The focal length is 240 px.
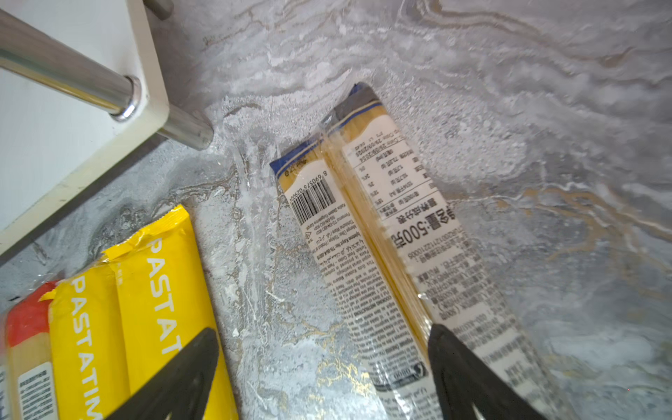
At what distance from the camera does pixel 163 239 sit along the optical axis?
0.637 ft

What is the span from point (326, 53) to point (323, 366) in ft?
0.715

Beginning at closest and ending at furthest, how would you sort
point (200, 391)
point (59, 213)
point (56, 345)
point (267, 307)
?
point (200, 391) < point (267, 307) < point (56, 345) < point (59, 213)

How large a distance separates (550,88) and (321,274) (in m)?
0.176

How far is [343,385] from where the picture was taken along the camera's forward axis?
0.155m

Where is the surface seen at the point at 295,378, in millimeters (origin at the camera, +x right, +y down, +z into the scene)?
(-17, 115, 166)

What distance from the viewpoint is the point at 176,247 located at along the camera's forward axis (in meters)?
0.192

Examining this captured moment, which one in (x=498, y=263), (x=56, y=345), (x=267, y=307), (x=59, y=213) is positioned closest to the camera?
(x=498, y=263)

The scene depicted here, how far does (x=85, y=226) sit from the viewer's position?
0.865ft

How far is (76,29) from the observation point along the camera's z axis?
0.615ft

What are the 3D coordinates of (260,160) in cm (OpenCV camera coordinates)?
(-4.9, -3.6, 19.5)

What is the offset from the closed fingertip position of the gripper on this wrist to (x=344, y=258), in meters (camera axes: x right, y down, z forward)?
(0.016, -0.020, 0.049)

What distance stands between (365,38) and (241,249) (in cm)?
18.2

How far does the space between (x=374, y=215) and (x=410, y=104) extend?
7.9cm

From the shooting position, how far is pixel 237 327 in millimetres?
186

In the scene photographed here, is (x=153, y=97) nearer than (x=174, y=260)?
Yes

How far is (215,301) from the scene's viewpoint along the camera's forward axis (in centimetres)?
19.6

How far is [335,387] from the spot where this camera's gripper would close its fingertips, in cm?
9.0

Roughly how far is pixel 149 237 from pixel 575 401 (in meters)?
0.295

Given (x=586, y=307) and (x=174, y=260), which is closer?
(x=586, y=307)

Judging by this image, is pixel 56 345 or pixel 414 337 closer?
pixel 414 337

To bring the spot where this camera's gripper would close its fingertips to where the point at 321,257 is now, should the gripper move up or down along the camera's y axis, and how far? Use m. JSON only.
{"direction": "up", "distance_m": 0.020}

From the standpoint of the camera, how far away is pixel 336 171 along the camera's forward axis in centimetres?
15.0

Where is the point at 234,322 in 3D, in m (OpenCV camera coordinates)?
(-0.068, 0.087, 0.188)

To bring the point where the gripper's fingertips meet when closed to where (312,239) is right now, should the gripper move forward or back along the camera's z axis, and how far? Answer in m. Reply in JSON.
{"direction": "forward", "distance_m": 0.058}

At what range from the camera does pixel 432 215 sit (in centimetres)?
13.0

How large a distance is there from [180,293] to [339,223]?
137mm
